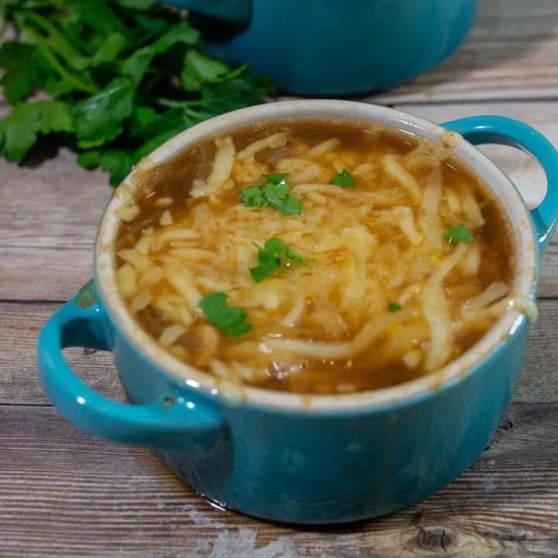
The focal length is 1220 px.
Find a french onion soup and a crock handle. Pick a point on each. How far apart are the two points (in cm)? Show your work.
French onion soup: at (315, 256), depth ~ 34.9 cm
Crock handle: at (108, 412), depth ~ 31.4 cm
Offset across the image ~ 6.8 cm
Depth offset = 34.9 - 31.4 = 3.5 cm
Total distance = sqrt(offset across the image**2 + depth offset**2) = sqrt(6.8**2 + 3.5**2) = 7.6 cm
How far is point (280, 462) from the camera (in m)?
0.32
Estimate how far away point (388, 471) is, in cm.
32.7
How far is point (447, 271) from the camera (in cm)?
34.4
